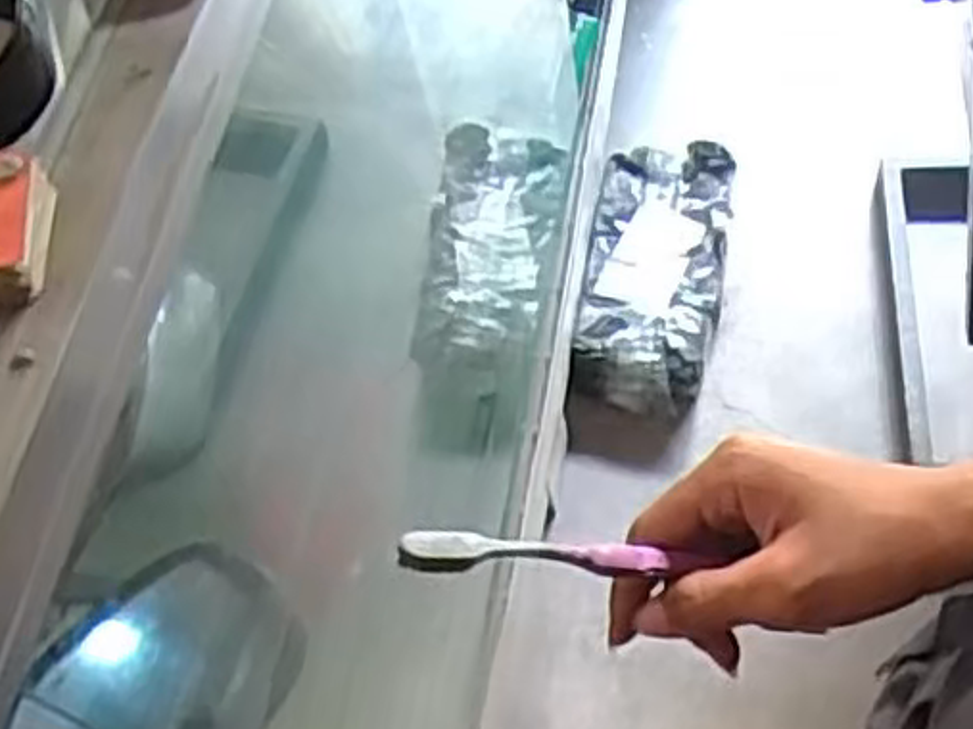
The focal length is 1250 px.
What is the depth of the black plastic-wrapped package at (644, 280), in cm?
167.3
